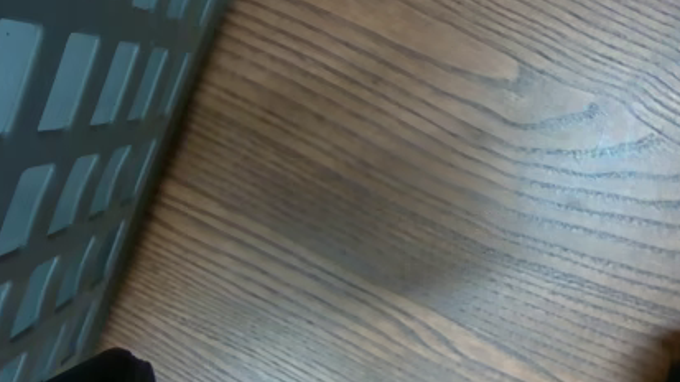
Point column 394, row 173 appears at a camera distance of 25.1 centimetres.
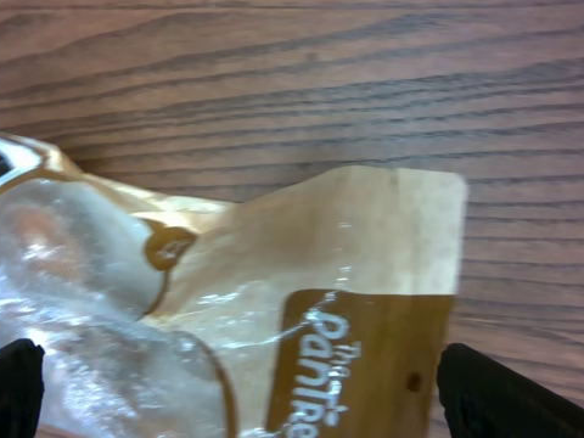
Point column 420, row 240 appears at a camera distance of 16.2 centimetres.
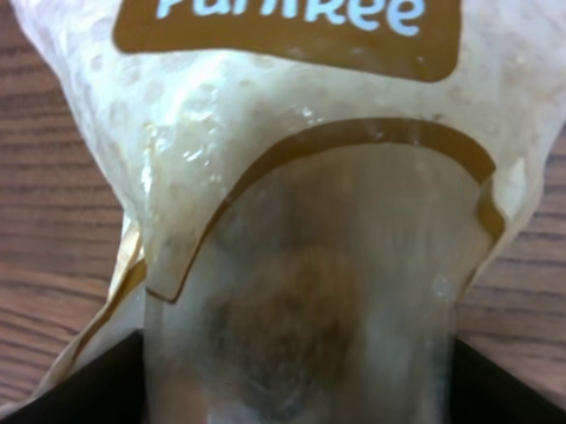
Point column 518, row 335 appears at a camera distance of 11.0 centimetres.
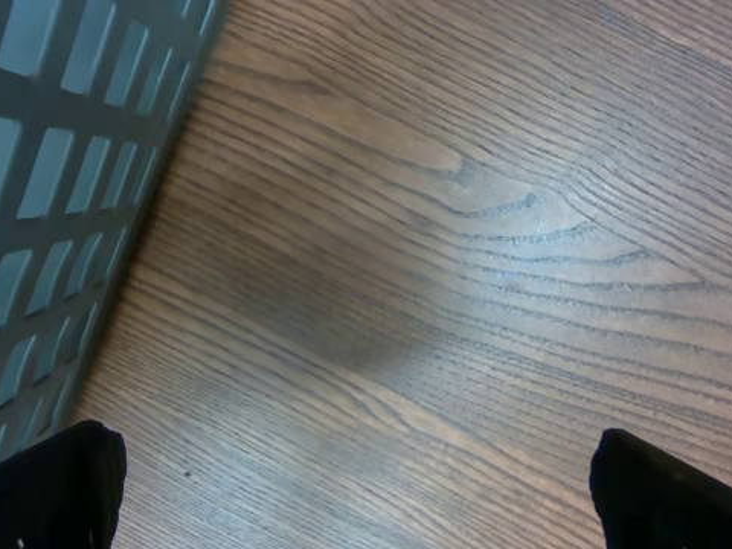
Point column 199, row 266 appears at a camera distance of 25.6 centimetres.
